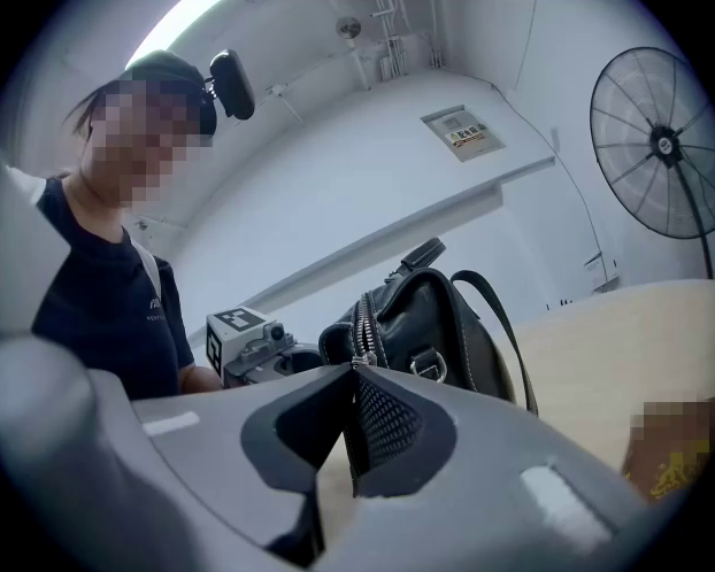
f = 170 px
What is the depth value of point (206,304)?
=> 1508 millimetres
When you look at this picture and think about how far things are from the camera, which would you say is nearer, point (271,372) or point (459,171)?
=> Point (271,372)
Which is the more faraway one, point (225,198) or point (483,162)?
=> Point (225,198)
Looking at this photo, what's the depth of point (400,148)?
=> 1041 millimetres
